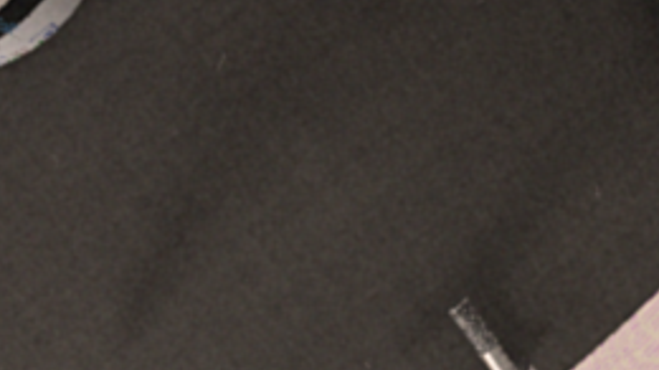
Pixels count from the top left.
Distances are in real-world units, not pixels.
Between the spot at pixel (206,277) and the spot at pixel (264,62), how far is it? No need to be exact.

2 inches

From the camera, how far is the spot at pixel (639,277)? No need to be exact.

6 inches

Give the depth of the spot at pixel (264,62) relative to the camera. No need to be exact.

5 inches

